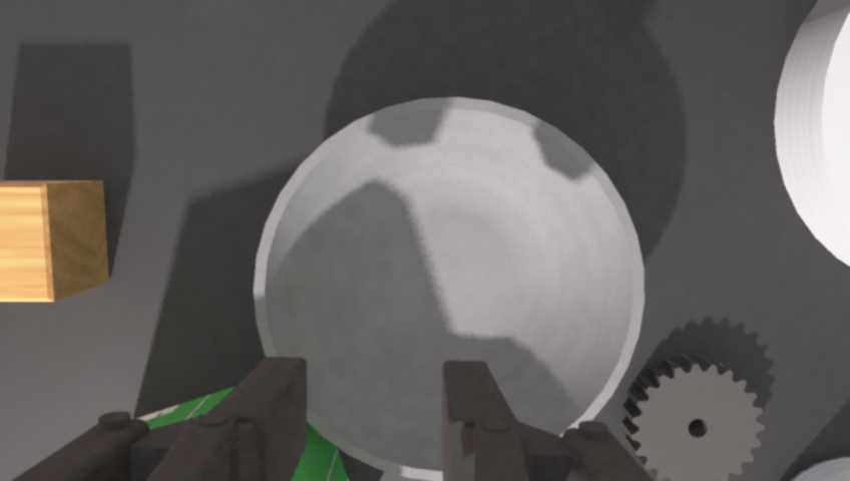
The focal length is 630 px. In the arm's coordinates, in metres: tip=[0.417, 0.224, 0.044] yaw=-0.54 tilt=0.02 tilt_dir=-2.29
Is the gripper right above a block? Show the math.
Block: at (51, 239)
Where the gripper would land: (390, 332)
Gap right in the picture: about -0.091 m
Gap up in the picture: about 0.031 m
Picture right, in the arm's axes = (cos(yaw), sin(yaw)) = (cos(-0.54), sin(-0.54)) = (0.858, -0.514)
Picture up, in the arm's axes = (-sin(yaw), cos(yaw)) = (0.514, 0.858)
Move = gap right * picture right + gap up * picture up = -0.091 * (0.858, -0.514) + 0.031 * (0.514, 0.858) = (-0.062, 0.073) m
New position = tip + move = (0.417, 0.224) + (-0.062, 0.073) = (0.355, 0.297) m
Length of the move = sqrt((-0.062)^2 + 0.073^2) = 0.096 m
Lined up (within 0.02 m)? 0.096 >= 0.02, so no
